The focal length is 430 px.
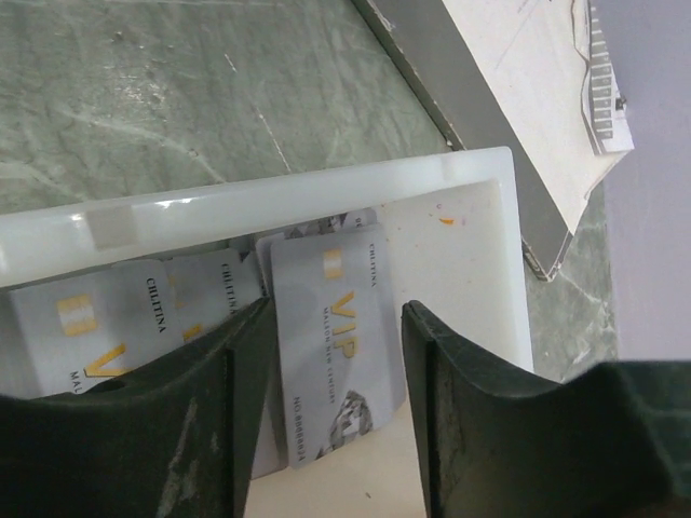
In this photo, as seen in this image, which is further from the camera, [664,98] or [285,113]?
[664,98]

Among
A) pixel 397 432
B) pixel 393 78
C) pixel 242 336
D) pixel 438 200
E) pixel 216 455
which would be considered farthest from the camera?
pixel 393 78

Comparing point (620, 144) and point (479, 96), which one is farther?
point (620, 144)

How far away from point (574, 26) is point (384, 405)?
0.979ft

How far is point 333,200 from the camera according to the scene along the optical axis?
0.099 m

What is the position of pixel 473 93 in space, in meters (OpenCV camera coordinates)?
(0.069, -0.094, 0.243)

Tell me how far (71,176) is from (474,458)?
0.138 meters

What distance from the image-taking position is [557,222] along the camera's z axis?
306 millimetres

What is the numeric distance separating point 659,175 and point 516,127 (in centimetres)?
17.7

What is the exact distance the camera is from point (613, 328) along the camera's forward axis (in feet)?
1.325

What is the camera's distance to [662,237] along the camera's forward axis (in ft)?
1.198

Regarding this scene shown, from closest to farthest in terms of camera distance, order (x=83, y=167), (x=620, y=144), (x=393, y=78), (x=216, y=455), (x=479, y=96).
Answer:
(x=216, y=455), (x=83, y=167), (x=393, y=78), (x=479, y=96), (x=620, y=144)

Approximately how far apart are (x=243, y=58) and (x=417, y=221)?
95 millimetres

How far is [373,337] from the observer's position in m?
0.178

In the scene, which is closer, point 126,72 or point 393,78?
point 126,72

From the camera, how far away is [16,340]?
0.117 meters

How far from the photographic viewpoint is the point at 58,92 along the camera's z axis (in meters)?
0.130

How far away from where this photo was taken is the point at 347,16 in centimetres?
19.8

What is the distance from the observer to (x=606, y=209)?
0.393 meters

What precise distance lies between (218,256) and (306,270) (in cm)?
3.1

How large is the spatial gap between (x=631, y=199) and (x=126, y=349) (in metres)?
0.410

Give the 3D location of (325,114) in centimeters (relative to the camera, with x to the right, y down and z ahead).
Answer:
(-1.3, -6.4, 19.2)

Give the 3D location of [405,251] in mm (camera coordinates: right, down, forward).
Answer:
(22, -2, 182)
